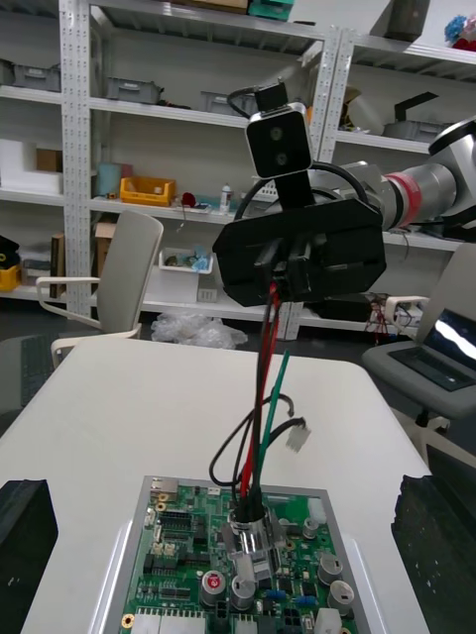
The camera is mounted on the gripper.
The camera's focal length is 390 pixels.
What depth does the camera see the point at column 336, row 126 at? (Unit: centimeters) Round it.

222 centimeters

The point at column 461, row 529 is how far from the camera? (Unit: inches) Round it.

3 inches

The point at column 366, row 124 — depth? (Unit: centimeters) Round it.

252 centimeters

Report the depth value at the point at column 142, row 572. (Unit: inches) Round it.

12 inches

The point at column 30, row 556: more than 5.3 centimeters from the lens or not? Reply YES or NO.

YES

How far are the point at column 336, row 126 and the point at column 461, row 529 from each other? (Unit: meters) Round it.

2.48 meters

